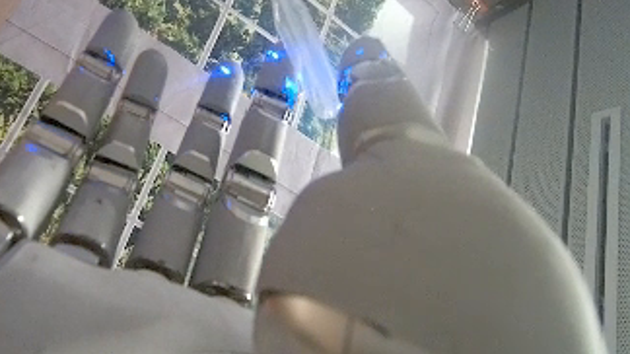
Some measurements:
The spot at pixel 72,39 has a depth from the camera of 0.59 m.
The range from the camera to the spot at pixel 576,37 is 1.95 m.
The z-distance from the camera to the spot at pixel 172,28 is 0.69 m.
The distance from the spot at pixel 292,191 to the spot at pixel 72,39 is 0.42 m.
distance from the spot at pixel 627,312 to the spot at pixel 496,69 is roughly 1.11 m
